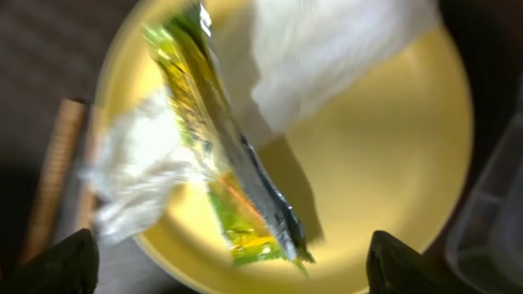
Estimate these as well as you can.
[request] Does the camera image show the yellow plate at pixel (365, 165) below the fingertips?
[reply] No.
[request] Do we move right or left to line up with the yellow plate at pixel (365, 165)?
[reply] Right.
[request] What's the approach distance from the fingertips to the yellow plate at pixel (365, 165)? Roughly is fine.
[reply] About 9cm.
